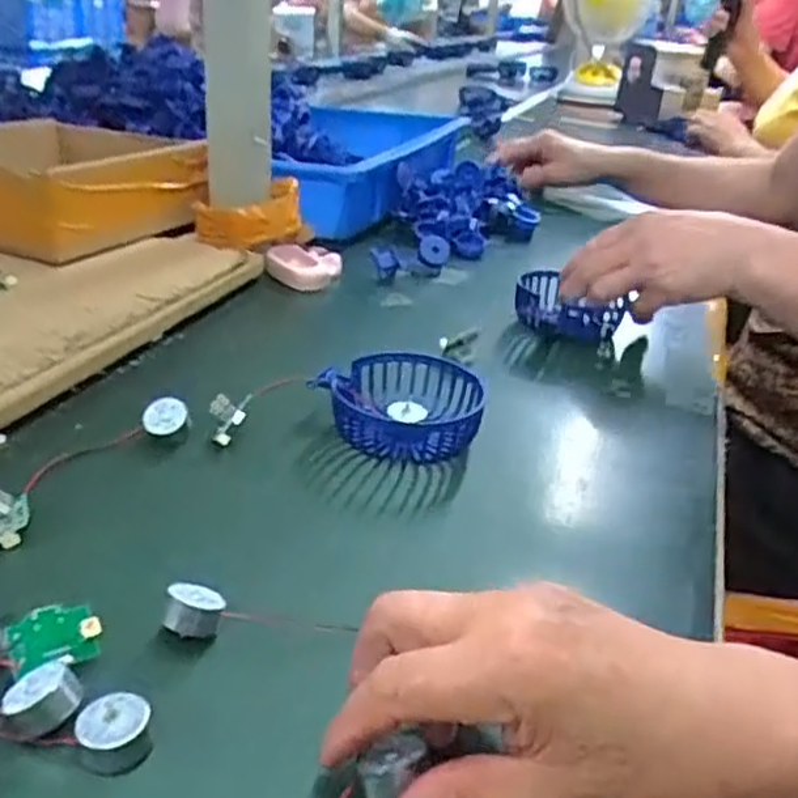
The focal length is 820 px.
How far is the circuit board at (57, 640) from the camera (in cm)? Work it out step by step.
Edges: (0, 647), (102, 626)
Physical span ~ 4.0 cm
Span in pixels = sqrt((102 - 0)**2 + (647 - 626)**2) = 104 px
Distance from the camera = focal length * physical span / span in pixels = 820 * 4.0 / 104 = 31.5 cm
